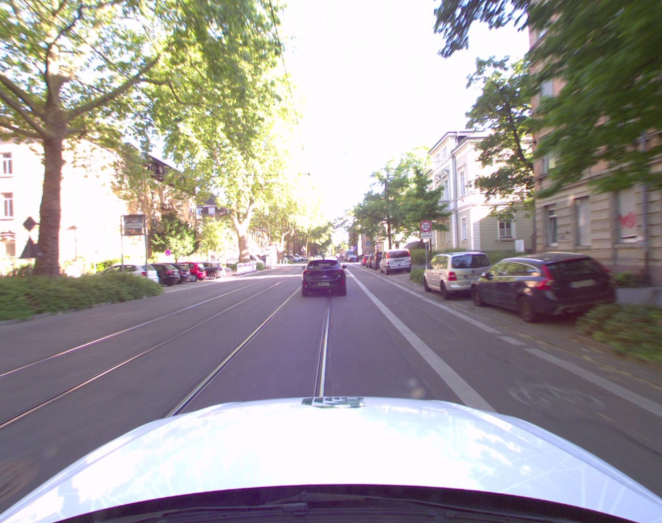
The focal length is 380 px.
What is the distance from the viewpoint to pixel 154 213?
158 ft

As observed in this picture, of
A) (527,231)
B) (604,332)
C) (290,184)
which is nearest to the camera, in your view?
(604,332)

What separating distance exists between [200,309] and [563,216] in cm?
1640

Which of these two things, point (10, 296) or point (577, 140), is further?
point (10, 296)

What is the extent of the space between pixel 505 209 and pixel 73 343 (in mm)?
29002

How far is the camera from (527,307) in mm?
8816

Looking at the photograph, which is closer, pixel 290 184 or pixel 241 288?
pixel 241 288

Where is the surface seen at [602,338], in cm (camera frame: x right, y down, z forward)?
(449, 124, 637)

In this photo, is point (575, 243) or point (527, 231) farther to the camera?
point (527, 231)

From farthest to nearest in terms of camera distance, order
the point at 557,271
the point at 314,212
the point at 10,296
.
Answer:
the point at 314,212 → the point at 10,296 → the point at 557,271

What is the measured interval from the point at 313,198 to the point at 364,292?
5945cm

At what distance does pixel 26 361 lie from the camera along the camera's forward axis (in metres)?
6.13

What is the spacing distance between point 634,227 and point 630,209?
2.13 ft

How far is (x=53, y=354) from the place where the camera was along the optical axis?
657 centimetres

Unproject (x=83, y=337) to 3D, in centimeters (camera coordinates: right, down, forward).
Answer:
(-520, 157, 802)

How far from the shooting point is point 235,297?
15190 mm

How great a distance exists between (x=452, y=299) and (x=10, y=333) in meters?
12.6

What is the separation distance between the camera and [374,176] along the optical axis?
3499 centimetres

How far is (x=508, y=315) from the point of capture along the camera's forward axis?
32.0 feet

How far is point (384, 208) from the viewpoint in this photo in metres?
33.7

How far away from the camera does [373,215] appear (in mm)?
34217

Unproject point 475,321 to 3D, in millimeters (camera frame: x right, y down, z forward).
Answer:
(3426, 1398, 9110)

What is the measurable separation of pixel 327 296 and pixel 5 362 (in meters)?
9.80
